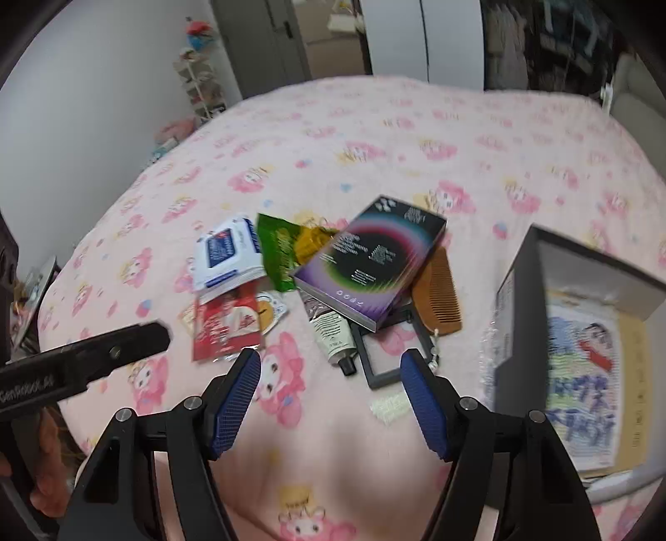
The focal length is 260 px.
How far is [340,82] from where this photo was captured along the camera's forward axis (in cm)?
86.2

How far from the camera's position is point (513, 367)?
0.530 ft

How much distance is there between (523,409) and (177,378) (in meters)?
0.344

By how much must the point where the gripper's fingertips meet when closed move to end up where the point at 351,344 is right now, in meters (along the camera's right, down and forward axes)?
(0.020, 0.022, 0.115)

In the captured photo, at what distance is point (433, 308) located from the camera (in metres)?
0.251

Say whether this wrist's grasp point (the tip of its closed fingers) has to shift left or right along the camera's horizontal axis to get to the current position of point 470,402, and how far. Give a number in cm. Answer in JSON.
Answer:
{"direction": "right", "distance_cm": 4.8}

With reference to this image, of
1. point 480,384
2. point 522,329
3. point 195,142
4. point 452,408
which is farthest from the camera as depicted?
point 195,142

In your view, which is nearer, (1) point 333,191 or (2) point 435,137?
(1) point 333,191

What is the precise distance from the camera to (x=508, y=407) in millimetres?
146

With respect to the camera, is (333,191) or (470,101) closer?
(333,191)

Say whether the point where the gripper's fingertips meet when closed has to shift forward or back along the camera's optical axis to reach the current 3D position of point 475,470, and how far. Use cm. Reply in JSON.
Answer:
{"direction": "back", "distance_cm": 8.3}

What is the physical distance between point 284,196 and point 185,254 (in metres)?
0.192

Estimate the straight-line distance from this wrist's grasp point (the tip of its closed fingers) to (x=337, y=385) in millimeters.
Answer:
123

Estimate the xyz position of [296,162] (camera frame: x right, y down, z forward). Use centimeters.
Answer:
(-6.4, -24.1, 46.6)

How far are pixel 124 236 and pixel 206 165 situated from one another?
0.280 metres

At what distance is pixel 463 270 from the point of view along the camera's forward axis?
27.6cm

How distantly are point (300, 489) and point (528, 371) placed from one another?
0.222 meters

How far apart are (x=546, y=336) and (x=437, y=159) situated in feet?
1.307

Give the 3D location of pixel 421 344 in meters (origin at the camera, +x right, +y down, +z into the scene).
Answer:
(0.091, 0.059, 0.237)

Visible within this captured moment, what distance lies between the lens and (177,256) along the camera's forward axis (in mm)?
370

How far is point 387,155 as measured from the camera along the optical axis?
43.9 centimetres

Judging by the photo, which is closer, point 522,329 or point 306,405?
point 522,329

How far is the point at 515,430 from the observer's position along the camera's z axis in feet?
0.197

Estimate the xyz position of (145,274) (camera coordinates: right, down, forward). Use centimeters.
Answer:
(-31.9, -1.7, 36.2)

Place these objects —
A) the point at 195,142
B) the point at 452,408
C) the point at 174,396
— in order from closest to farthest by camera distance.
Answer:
the point at 452,408 < the point at 174,396 < the point at 195,142

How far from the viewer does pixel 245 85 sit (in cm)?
205.8

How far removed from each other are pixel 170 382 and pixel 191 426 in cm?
25.6
